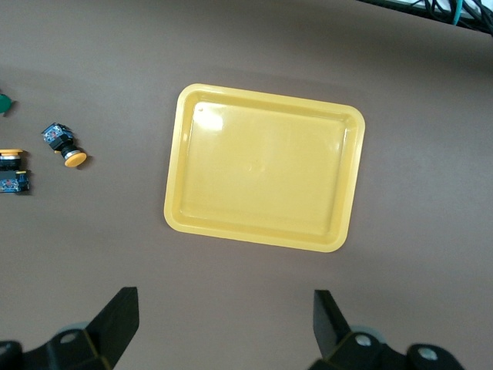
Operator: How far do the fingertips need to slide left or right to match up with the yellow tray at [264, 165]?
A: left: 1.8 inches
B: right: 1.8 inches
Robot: B
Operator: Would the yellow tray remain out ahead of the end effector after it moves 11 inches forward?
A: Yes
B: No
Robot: A
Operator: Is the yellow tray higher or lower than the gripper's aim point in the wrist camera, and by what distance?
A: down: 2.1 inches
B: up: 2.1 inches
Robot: B
